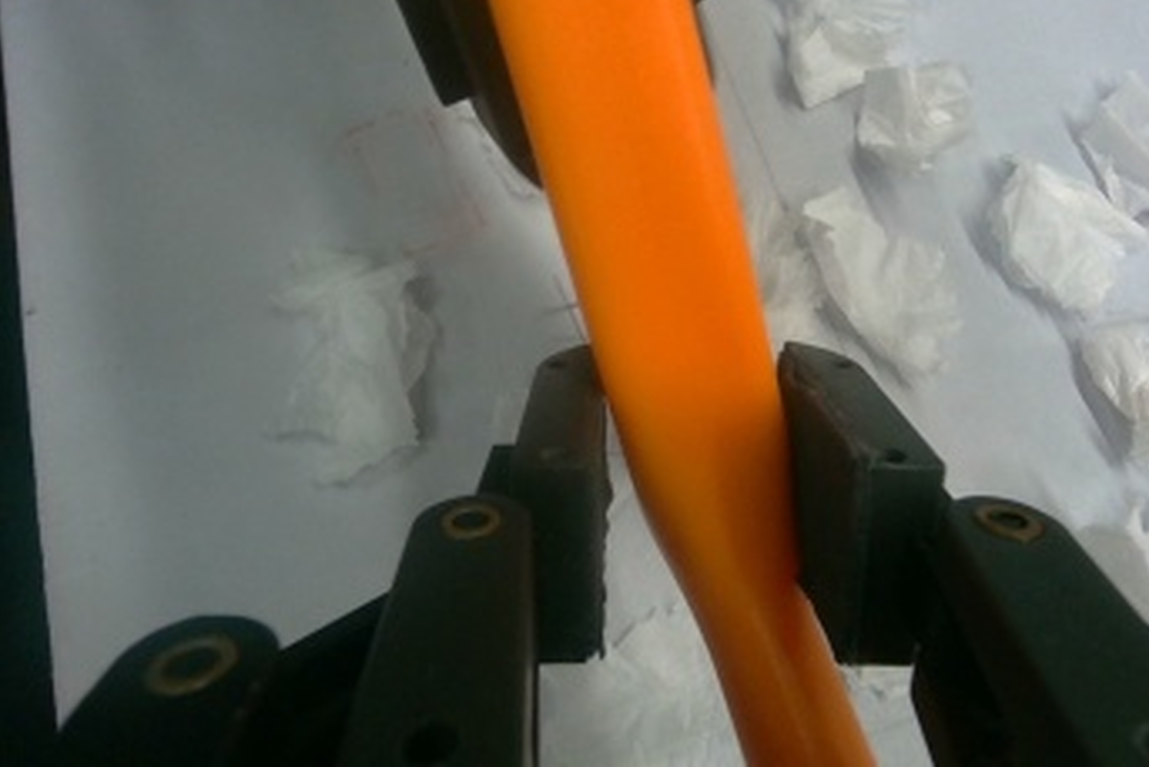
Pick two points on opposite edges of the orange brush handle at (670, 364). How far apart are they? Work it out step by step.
Physical size ≈ 2.0 cm
Edges: (604, 380), (764, 342)
Apparent size = √((764 - 604)² + (380 - 342)²) = 164 px
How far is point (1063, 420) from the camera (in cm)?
20.4
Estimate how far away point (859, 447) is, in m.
0.075
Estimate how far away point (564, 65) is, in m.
0.078
